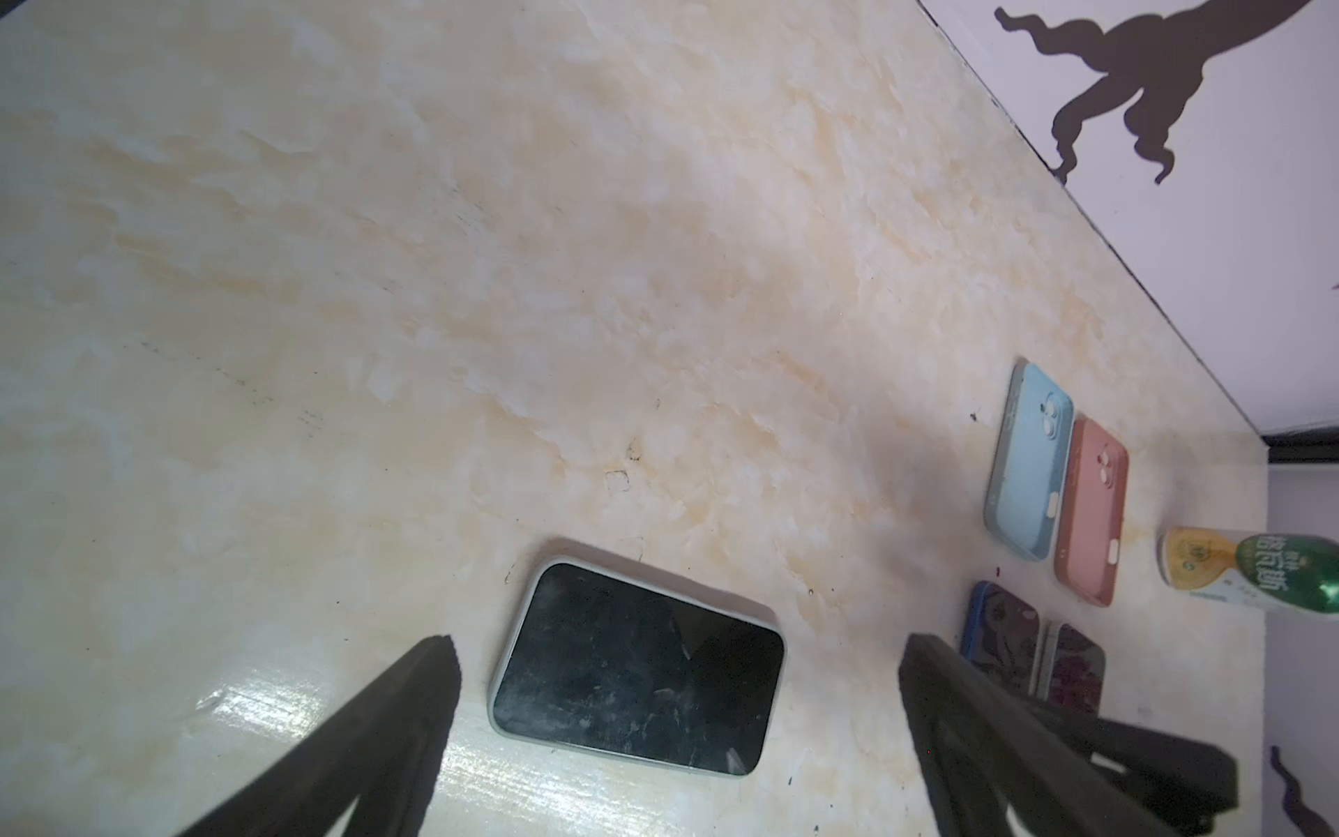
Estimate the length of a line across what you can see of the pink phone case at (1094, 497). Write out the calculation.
Real size ≈ 15.3 cm
Edges: (1082, 597), (1103, 429)
Size in the image = sqrt((1103 - 1082)^2 + (597 - 429)^2) = 169 px
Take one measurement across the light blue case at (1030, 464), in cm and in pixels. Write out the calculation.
Real size ≈ 15.7 cm
Edges: (1013, 550), (1049, 377)
Size in the image = sqrt((1049 - 1013)^2 + (550 - 377)^2) = 177 px
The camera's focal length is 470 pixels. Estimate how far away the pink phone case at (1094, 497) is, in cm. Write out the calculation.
Distance = focal length * real size / size in the image = 470 * 15.3 / 169 = 42.6 cm
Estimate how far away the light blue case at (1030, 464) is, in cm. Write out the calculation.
Distance = focal length * real size / size in the image = 470 * 15.7 / 177 = 41.7 cm
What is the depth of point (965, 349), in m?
0.39
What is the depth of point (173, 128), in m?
0.19
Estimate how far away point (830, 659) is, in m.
0.29
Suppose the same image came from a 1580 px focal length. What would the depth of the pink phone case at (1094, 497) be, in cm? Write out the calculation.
Distance = focal length * real size / size in the image = 1580 * 15.3 / 169 = 143.0 cm
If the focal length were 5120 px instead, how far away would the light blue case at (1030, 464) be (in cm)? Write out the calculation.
Distance = focal length * real size / size in the image = 5120 * 15.7 / 177 = 454.1 cm
